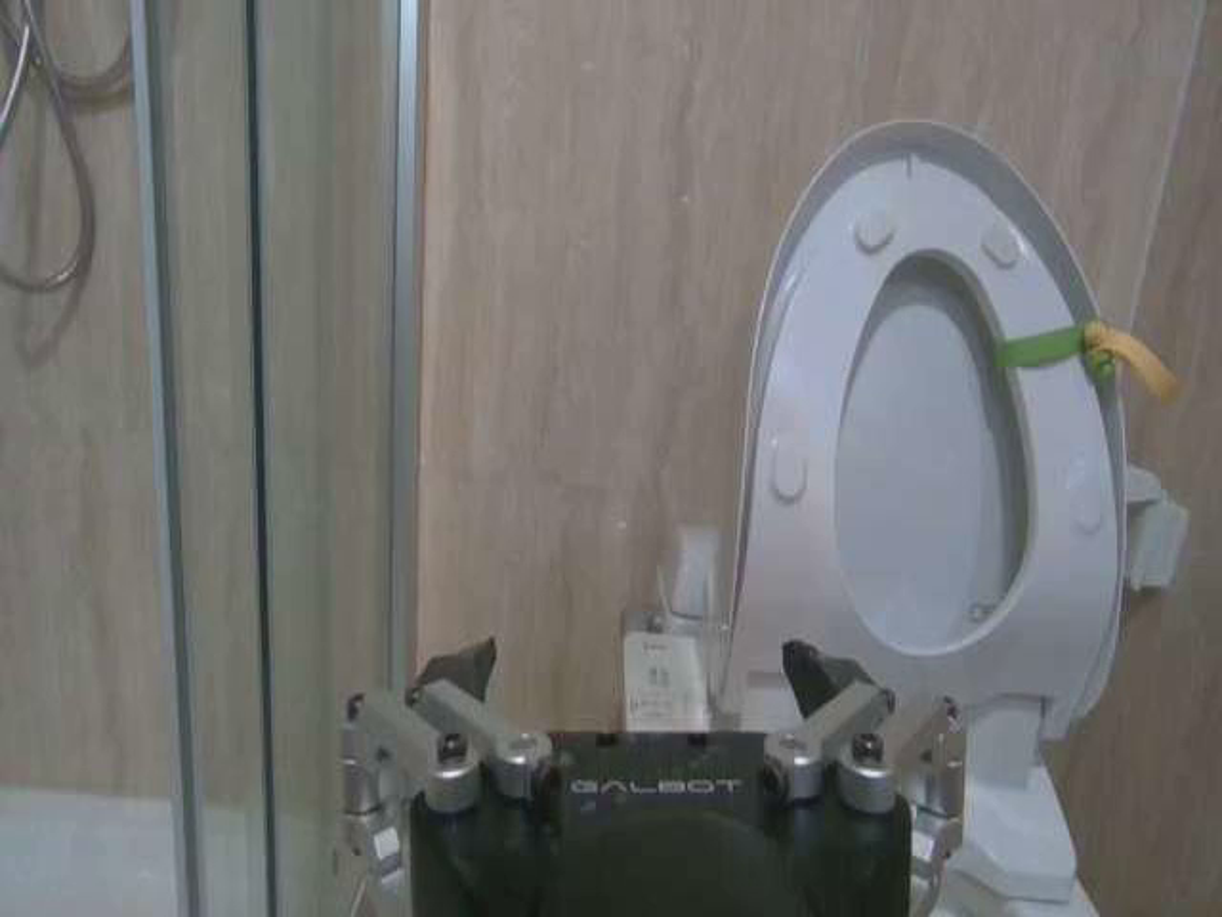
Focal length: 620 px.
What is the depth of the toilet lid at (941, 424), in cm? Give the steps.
Physical span ≈ 37.1 cm
Opposite edges: (749, 410), (1122, 439)
Span in pixels = √((1122 - 749)² + (439 - 410)²) = 374 px
Distance = focal length × physical span / span in pixels = 620 × 37.1 / 374 = 61.5 cm
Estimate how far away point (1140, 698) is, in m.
0.886
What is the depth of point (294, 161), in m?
0.601
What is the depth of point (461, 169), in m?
0.855
